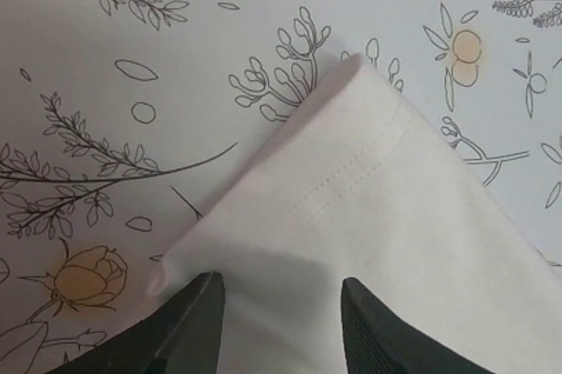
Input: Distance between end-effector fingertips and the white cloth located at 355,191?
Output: ~0.036 m
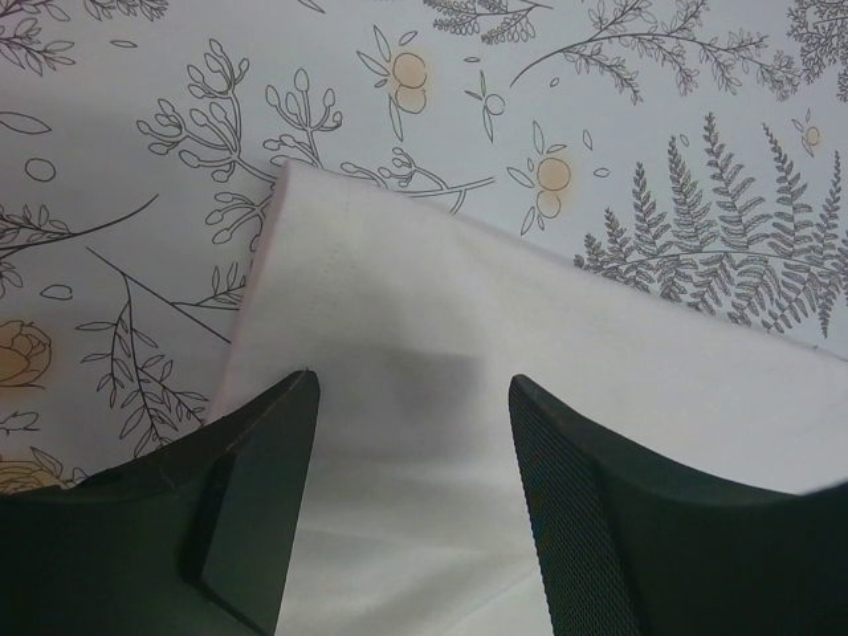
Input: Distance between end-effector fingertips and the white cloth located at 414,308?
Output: ~0.025 m
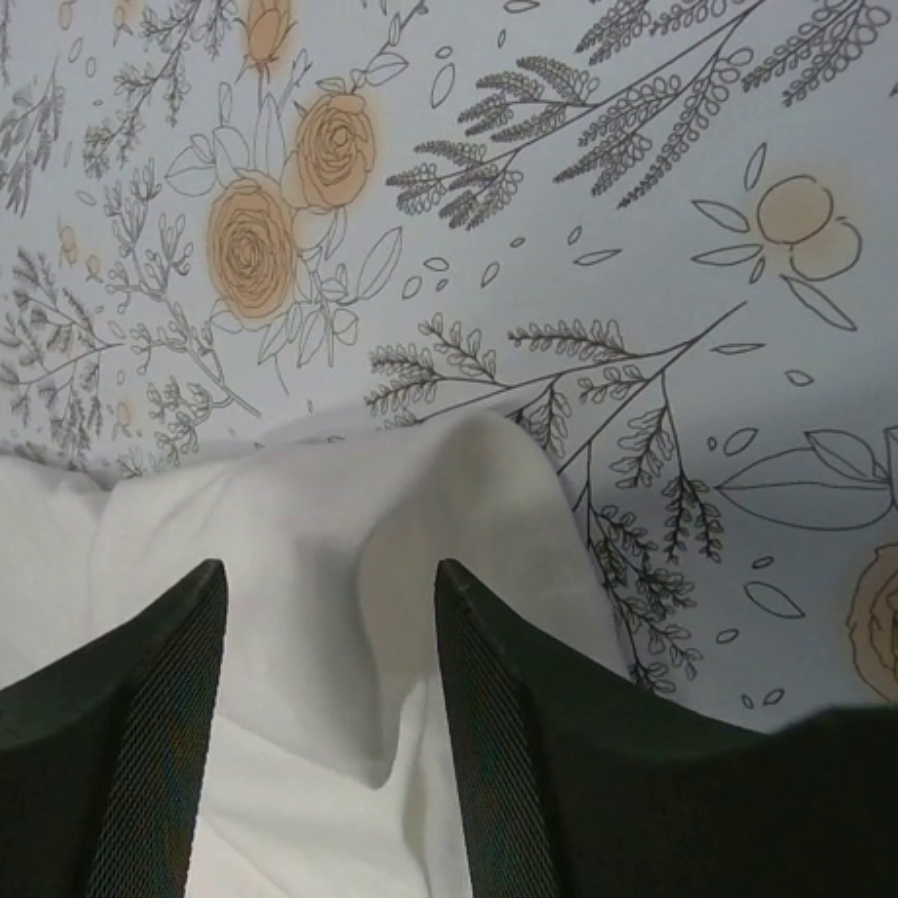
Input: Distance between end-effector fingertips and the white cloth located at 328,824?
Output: ~0.101 m
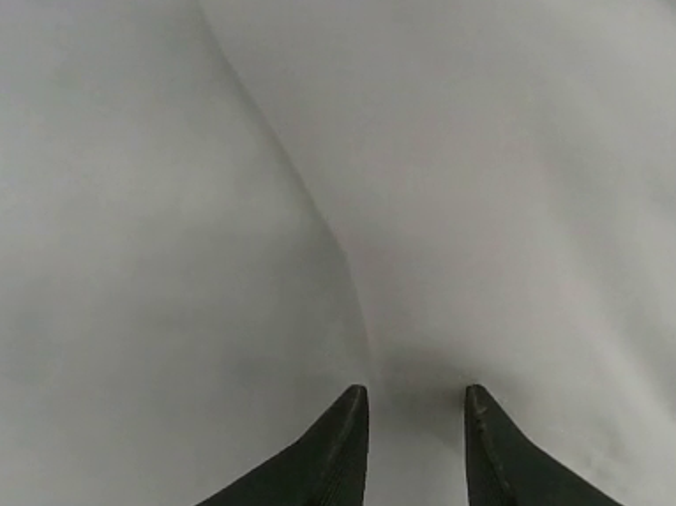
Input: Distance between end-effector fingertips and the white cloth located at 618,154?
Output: ~0.067 m
